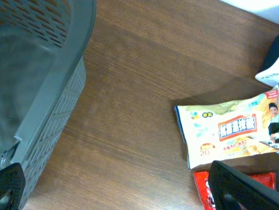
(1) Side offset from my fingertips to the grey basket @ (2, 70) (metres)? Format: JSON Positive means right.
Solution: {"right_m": -0.249}
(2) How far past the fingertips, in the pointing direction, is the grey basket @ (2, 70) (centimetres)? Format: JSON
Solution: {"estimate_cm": 32.2}
